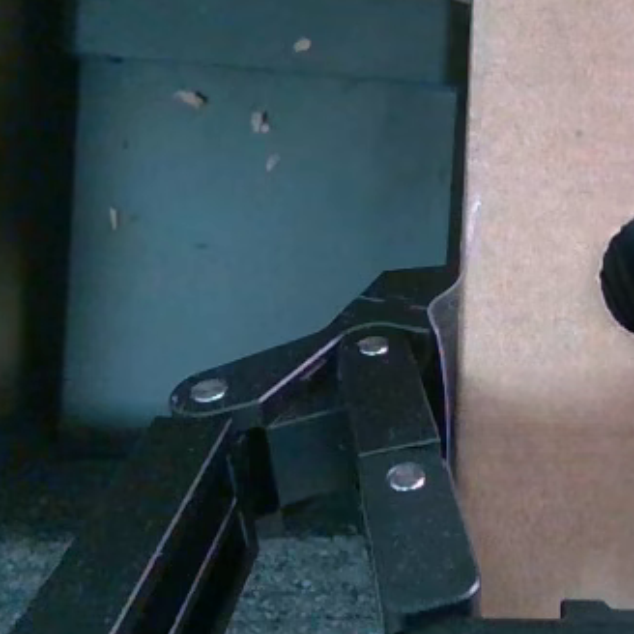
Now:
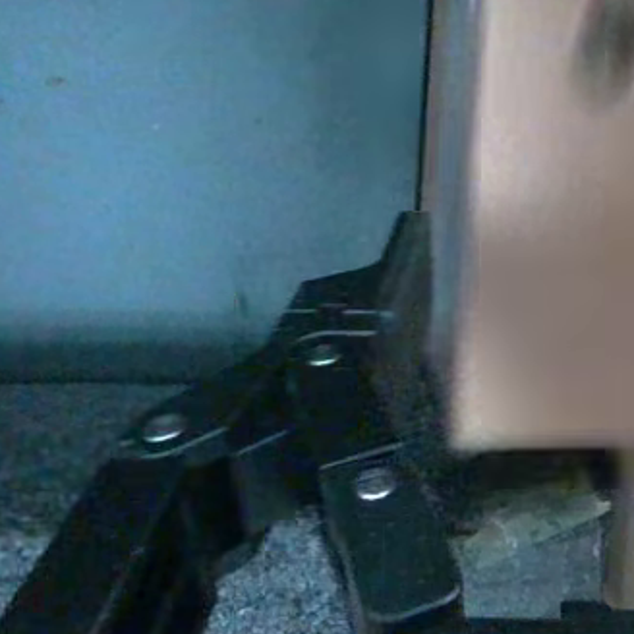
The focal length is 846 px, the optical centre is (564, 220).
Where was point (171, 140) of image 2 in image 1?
[274, 284]
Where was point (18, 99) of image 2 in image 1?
[176, 258]
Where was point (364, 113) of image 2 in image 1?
[406, 263]
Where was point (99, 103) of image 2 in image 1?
[229, 260]
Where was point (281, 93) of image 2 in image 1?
[350, 251]
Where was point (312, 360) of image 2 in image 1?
on the gripper
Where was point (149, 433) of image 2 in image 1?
on the gripper
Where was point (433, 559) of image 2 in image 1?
on the gripper
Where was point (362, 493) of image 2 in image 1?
on the gripper
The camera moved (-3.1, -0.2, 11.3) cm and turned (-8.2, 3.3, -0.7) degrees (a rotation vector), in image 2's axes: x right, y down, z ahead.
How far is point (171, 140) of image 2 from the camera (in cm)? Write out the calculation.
In image 1: (274, 284)
Lens distortion: small
With the camera's turn undone = (274, 284) rotated by (8.2, -3.3, 0.7) degrees = (218, 159)
Parallax in x = 218 − 171 = 47 px
Pixels from centre = 218 − 564 = -346 px
Depth = (focal length × move right − pixels from centre × move ahead) ÷ parallax = (846 × (-3.1) − (-346) × 11.3) ÷ 47 = (-2622.6 − (-3909.8)) ÷ 47 = 1287.2 ÷ 47 = 27.4 cm
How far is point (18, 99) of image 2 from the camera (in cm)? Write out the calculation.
In image 1: (176, 258)
Lens distortion: small
With the camera's turn undone = (176, 258) rotated by (8.2, -3.3, 0.7) degrees = (114, 131)
Parallax in x = 114 − 18 = 96 px
Pixels from centre = 114 − 564 = -450 px
Depth = (focal length × move right − pixels from centre × move ahead) ÷ parallax = (846 × (-3.1) − (-450) × 11.3) ÷ 96 = (-2622.6 − (-5085)) ÷ 96 = 2462.4 ÷ 96 = 25.7 cm
